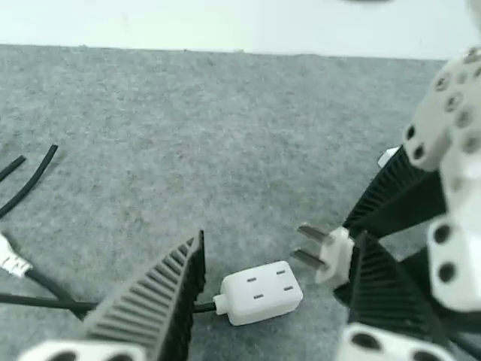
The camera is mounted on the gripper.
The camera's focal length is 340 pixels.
breadth of the socket: 1.3 inches
max dimension of the socket: 2.2 inches
depth of the socket: 8.5 inches
